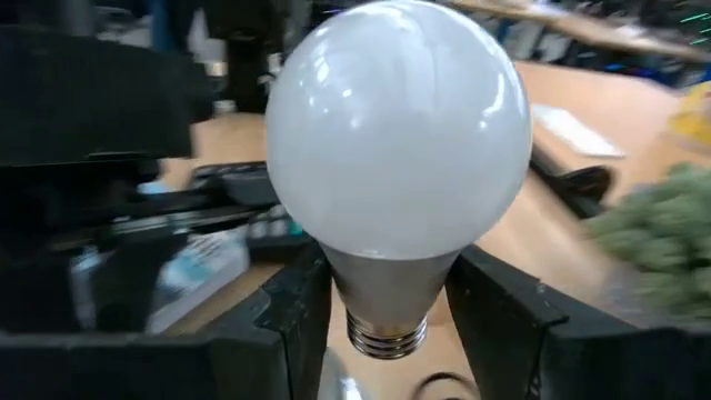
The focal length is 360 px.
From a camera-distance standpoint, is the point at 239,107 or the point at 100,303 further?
the point at 239,107

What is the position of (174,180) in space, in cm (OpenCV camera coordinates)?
(-16.6, -1.9, 33.4)

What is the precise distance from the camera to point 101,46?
9.9 centimetres

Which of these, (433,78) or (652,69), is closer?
(433,78)

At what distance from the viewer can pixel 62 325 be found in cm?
12.2

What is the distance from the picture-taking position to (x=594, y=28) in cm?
218.8

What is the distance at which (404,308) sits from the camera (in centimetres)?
8.8

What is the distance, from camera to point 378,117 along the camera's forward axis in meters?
0.060

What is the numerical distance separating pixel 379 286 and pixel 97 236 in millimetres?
115

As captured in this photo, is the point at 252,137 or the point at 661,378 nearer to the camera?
the point at 661,378

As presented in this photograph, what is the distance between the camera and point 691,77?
2.163 m

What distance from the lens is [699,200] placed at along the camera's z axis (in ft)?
0.669

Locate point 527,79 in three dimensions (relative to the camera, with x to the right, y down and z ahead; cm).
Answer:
(41.2, -28.8, 84.9)

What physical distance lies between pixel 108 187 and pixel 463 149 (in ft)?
0.437

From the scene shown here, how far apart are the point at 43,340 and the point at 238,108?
46.6cm

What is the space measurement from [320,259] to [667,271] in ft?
0.705

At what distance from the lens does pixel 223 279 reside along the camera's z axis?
22.5 cm

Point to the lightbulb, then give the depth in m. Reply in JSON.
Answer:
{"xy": [397, 141], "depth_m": 0.061}
